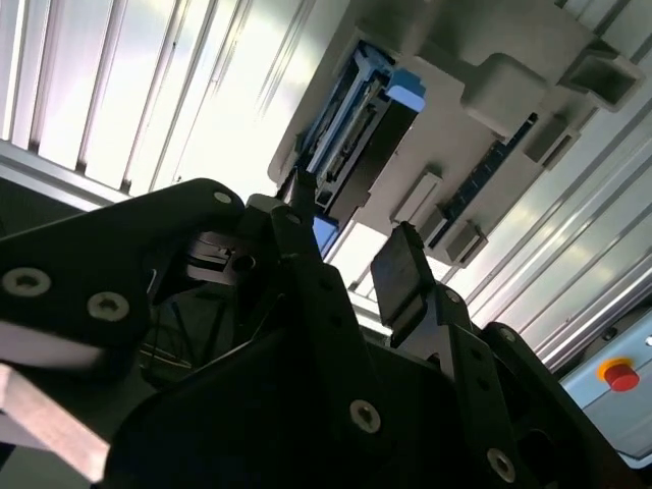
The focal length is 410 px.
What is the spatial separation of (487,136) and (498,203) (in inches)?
2.63

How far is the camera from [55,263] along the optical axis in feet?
0.22

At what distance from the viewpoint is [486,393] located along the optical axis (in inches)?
3.23

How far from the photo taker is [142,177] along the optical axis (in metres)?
0.36

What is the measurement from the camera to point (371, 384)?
0.227ft

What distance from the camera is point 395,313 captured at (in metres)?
0.13

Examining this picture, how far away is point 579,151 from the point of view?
34.8 cm

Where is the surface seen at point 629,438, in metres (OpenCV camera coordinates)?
(0.388, 0.250, 0.509)

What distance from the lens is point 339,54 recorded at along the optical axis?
0.30 m

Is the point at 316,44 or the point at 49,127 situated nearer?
the point at 316,44

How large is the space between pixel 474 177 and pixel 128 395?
330 millimetres

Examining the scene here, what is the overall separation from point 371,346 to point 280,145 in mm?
278

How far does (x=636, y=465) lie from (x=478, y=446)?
2.208ft

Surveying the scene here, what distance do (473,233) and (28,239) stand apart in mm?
346

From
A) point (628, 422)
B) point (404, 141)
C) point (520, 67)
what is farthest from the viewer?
point (628, 422)

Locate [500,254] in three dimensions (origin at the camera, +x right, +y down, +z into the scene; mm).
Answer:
(177, 12, 404)

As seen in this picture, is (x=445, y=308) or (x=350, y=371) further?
(x=445, y=308)

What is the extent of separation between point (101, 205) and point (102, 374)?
36.3cm

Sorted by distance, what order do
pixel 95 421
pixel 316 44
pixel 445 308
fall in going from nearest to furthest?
1. pixel 95 421
2. pixel 445 308
3. pixel 316 44

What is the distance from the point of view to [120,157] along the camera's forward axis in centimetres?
35.2

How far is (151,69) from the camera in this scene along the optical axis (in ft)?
1.03

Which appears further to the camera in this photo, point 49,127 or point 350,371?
point 49,127

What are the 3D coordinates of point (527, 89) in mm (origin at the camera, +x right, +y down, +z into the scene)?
(91, -69, 180)
